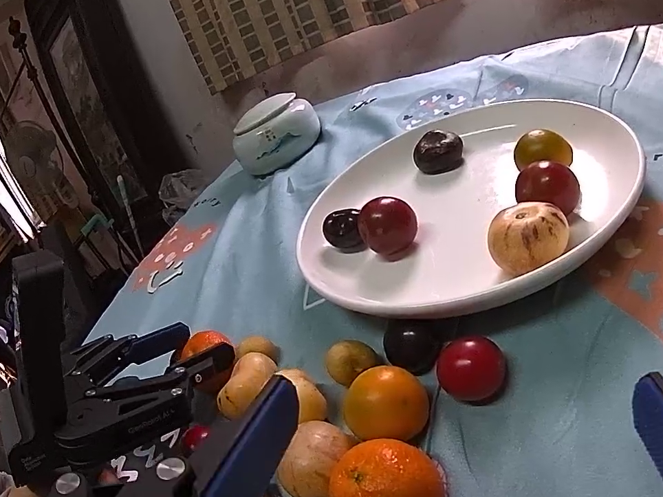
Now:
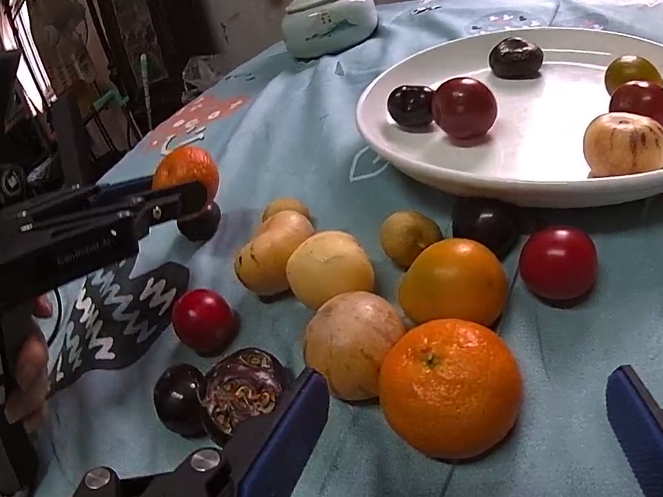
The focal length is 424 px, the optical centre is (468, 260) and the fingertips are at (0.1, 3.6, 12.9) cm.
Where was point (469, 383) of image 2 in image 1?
[386, 493]
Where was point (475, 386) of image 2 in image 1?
[391, 494]
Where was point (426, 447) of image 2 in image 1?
out of view
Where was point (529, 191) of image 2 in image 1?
[440, 309]
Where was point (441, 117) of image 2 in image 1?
[367, 239]
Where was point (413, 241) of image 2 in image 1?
[351, 368]
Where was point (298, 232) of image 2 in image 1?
[261, 372]
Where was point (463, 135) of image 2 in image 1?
[391, 250]
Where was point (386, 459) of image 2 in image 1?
out of view
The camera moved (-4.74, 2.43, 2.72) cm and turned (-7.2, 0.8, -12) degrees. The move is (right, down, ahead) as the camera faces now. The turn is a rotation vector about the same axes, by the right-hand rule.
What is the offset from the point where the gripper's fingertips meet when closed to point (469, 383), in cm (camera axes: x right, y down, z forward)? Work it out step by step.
Same point in image 1: (386, 493)
Lens distortion: too large to triangulate
Depth by eye ≈ 11.8 cm
Right of the camera = (x − centre x) × depth / focal length = (469 − 468) × 11.8 / 424 = 0.0 cm
Down from the camera = (y − centre y) × depth / focal length = (383 − 260) × 11.8 / 424 = 3.4 cm
From the fingertips = (right, down, depth) − fingertips = (0.0, 3.4, 11.8) − (0.1, 3.6, 12.9) = (-0.1, -0.2, -1.1) cm
Between the fingers? yes
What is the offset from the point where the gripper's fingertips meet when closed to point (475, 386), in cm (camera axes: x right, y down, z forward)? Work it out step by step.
Same point in image 1: (391, 494)
Lens distortion: too large to triangulate
Depth by eye ≈ 11.8 cm
Right of the camera = (x − centre x) × depth / focal length = (475 − 468) × 11.8 / 424 = 0.2 cm
Down from the camera = (y − centre y) × depth / focal length = (386 − 260) × 11.8 / 424 = 3.5 cm
From the fingertips = (right, down, depth) − fingertips = (0.2, 3.5, 11.8) − (0.1, 3.6, 12.9) = (0.1, -0.1, -1.1) cm
Between the fingers? yes
